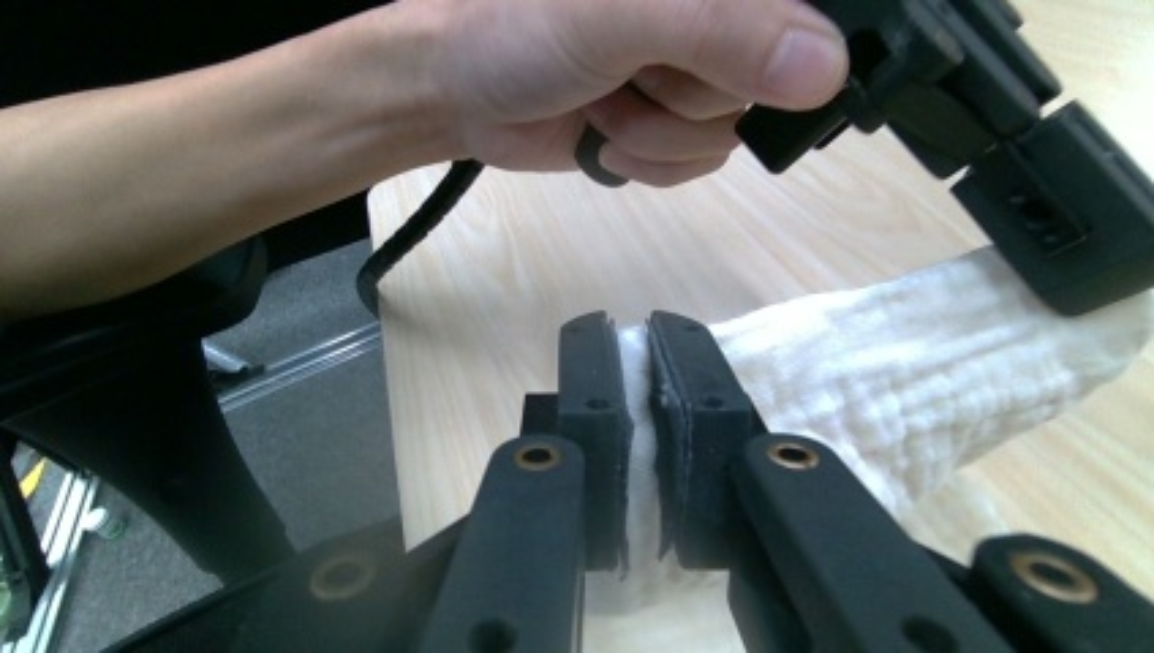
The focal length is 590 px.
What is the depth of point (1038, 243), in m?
0.126
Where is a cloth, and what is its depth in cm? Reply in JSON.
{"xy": [907, 368], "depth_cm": 11.7}
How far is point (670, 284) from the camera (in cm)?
28.1
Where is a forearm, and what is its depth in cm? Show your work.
Position in the image: (161, 167)
Edge pixels: (190, 72), (235, 240)
Size in the image = sqrt((235 - 190)**2 + (240 - 72)**2) = 174 px
Physical size ~ 6.2 cm
Depth = focal length * physical size / size in the image = 590 * 6.2 / 174 = 21.0 cm
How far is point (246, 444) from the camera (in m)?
1.197
